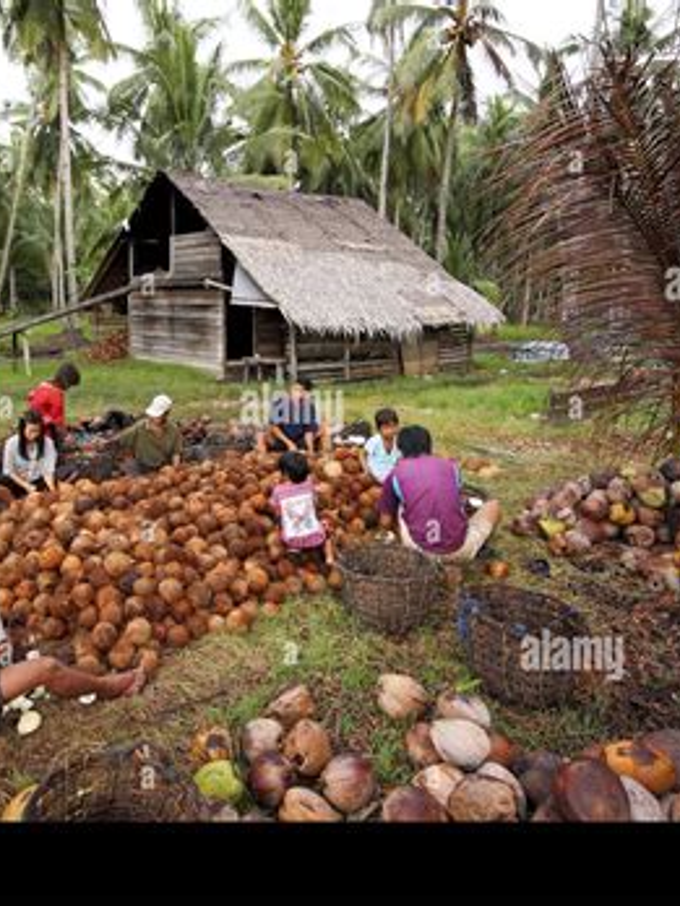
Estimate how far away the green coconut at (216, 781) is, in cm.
272.9
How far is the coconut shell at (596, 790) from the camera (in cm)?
234.9
